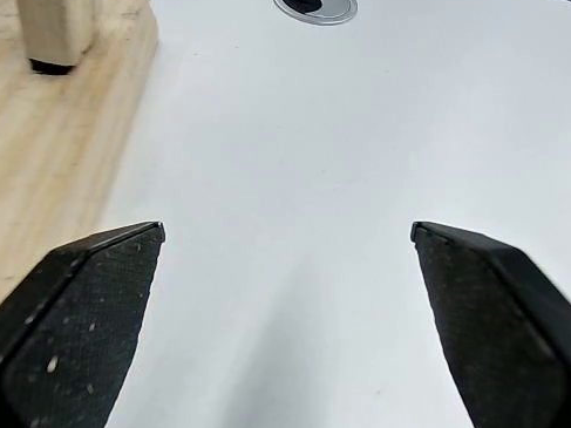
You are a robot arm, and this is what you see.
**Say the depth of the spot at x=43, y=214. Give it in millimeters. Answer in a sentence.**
From where the picture was taken, the spot at x=43, y=214 is about 118 millimeters away.

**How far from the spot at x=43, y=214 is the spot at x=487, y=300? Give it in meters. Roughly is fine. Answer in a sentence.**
The actual distance between the spot at x=487, y=300 and the spot at x=43, y=214 is close to 0.13 meters.

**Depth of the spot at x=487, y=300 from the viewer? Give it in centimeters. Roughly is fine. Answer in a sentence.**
In camera coordinates, the spot at x=487, y=300 has a depth of 6 centimeters.

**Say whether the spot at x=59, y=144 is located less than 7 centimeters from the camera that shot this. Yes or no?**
no

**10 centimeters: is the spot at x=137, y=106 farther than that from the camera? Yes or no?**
yes

